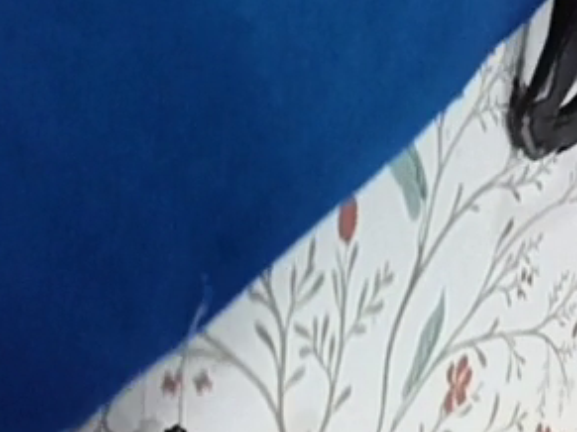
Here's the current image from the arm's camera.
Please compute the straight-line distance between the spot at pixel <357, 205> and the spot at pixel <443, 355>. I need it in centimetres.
5.4 cm.
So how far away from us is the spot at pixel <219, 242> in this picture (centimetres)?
11.1 cm.
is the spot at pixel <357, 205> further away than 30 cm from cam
No.
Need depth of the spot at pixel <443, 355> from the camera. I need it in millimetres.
169 mm.
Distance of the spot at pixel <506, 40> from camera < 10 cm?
No.
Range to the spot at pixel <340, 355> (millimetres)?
138 mm.
